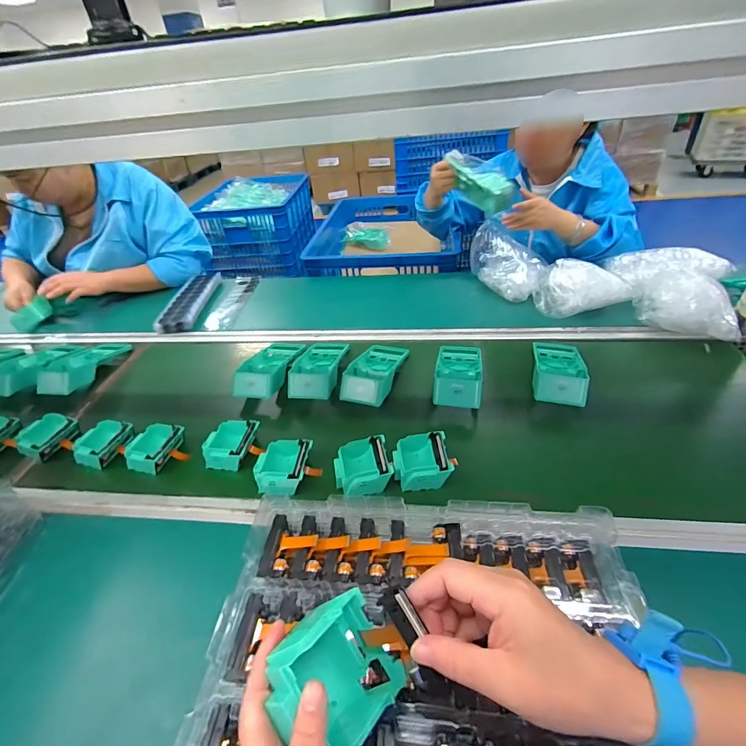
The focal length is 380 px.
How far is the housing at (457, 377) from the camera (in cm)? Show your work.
Edges: (456, 346), (456, 408)
True size: about 11.5 cm
Size in pixels = 408 - 346 = 62 px
Depth = focal length * true size / size in pixels = 380 * 11.5 / 62 = 70.5 cm
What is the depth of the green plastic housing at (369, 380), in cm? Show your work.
Edges: (385, 346), (355, 403)
True size: about 12.4 cm
Size in pixels = sqrt((385 - 355)^2 + (403 - 346)^2) = 64 px
Depth = focal length * true size / size in pixels = 380 * 12.4 / 64 = 73.6 cm
